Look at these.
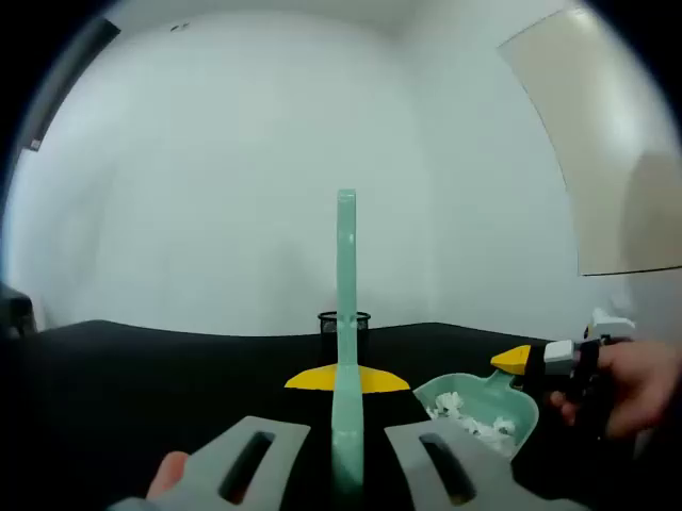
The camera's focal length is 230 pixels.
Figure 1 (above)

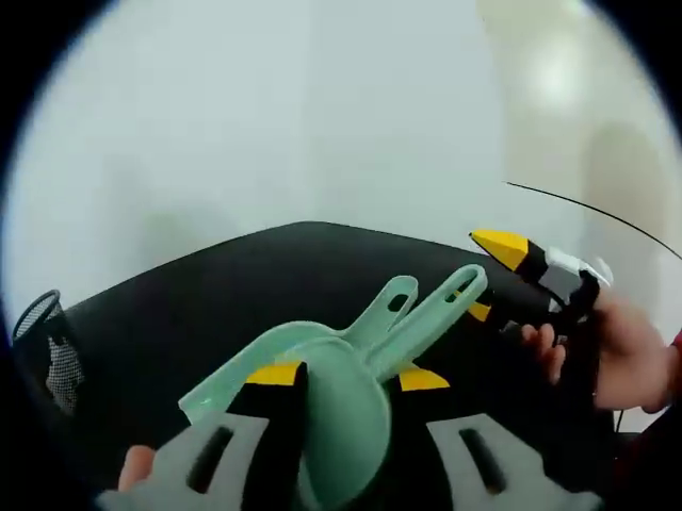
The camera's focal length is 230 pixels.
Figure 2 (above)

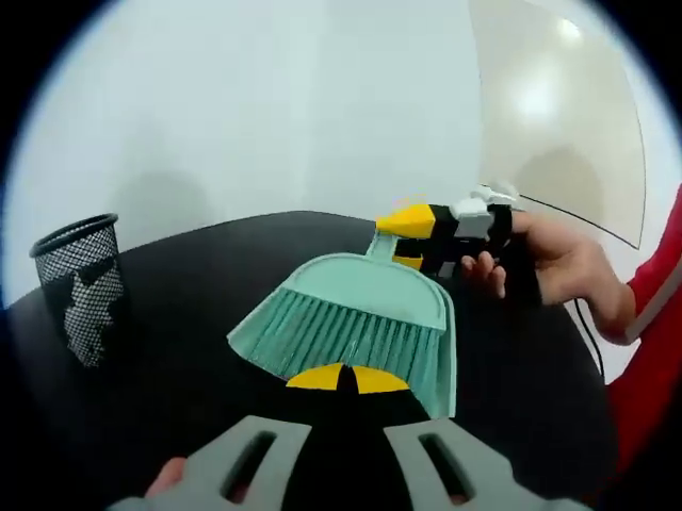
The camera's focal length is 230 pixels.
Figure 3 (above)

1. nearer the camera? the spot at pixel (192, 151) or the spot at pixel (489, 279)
Between the spot at pixel (489, 279) and the spot at pixel (192, 151), the nearer to the camera turns out to be the spot at pixel (489, 279).
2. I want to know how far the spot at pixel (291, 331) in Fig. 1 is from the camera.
The camera is separated from the spot at pixel (291, 331) in Fig. 1 by 59.5 cm.
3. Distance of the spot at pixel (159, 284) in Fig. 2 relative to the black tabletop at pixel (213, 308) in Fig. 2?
The direct distance between the black tabletop at pixel (213, 308) in Fig. 2 and the spot at pixel (159, 284) in Fig. 2 works out to 16.2 cm.
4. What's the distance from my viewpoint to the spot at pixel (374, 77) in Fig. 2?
Seen from the camera, the spot at pixel (374, 77) in Fig. 2 lies at a depth of 39.3 cm.
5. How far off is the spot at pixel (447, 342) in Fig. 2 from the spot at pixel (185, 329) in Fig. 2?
In the real scene, the spot at pixel (185, 329) in Fig. 2 and the spot at pixel (447, 342) in Fig. 2 are separated by 26.3 cm, point to point.
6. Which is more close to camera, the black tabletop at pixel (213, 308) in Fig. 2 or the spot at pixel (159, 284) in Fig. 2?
Of the spot at pixel (159, 284) in Fig. 2 and the black tabletop at pixel (213, 308) in Fig. 2, the one nearer the lens is the black tabletop at pixel (213, 308) in Fig. 2.
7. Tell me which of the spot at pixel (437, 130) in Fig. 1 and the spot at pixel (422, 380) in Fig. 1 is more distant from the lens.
Between the spot at pixel (437, 130) in Fig. 1 and the spot at pixel (422, 380) in Fig. 1, the more distant from the lens is the spot at pixel (437, 130) in Fig. 1.
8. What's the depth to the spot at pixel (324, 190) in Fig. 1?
From the look of it, the spot at pixel (324, 190) in Fig. 1 is 65.2 cm from the camera.
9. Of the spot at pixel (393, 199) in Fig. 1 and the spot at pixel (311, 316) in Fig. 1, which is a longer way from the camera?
Comparing the spot at pixel (311, 316) in Fig. 1 and the spot at pixel (393, 199) in Fig. 1, the more distant object is the spot at pixel (393, 199) in Fig. 1.
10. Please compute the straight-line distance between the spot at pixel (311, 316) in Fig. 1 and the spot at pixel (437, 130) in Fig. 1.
Between the spot at pixel (311, 316) in Fig. 1 and the spot at pixel (437, 130) in Fig. 1, the distance is 81.2 cm.
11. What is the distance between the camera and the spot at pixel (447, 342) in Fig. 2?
Along the camera's viewing axis, the spot at pixel (447, 342) in Fig. 2 is 17.9 cm out.
